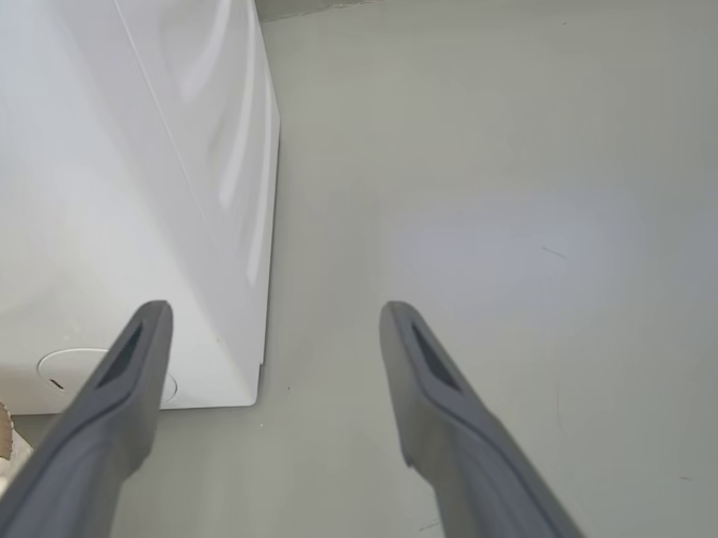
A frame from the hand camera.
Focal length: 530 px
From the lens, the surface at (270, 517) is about 379 mm away.
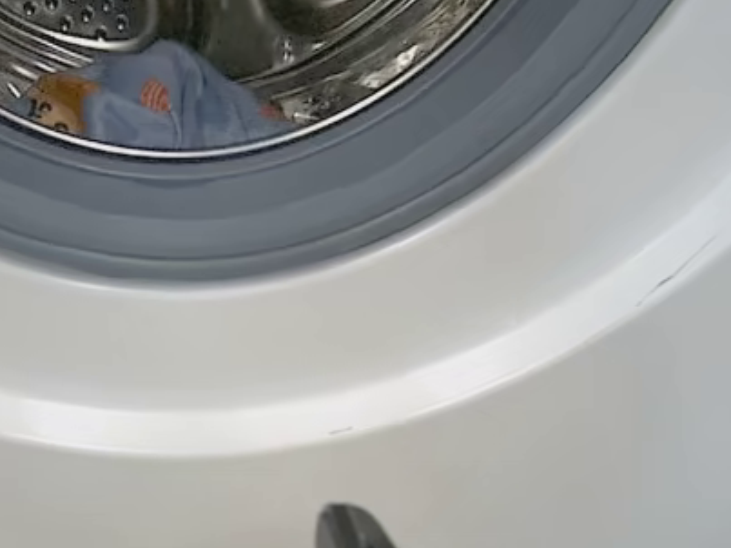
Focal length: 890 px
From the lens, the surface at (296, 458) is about 366 mm away.
